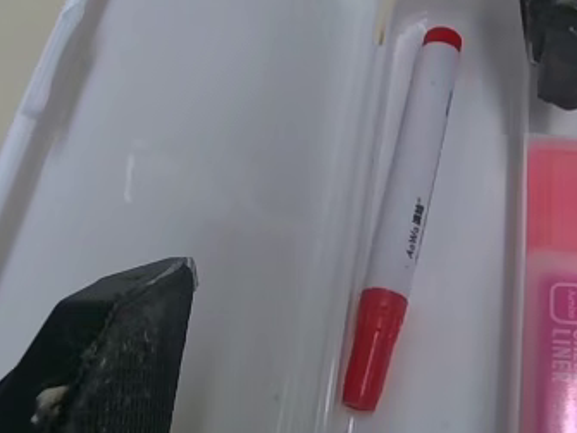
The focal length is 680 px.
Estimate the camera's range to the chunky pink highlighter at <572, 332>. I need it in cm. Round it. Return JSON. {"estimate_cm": 18}
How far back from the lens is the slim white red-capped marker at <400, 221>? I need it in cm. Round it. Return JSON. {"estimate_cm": 21}
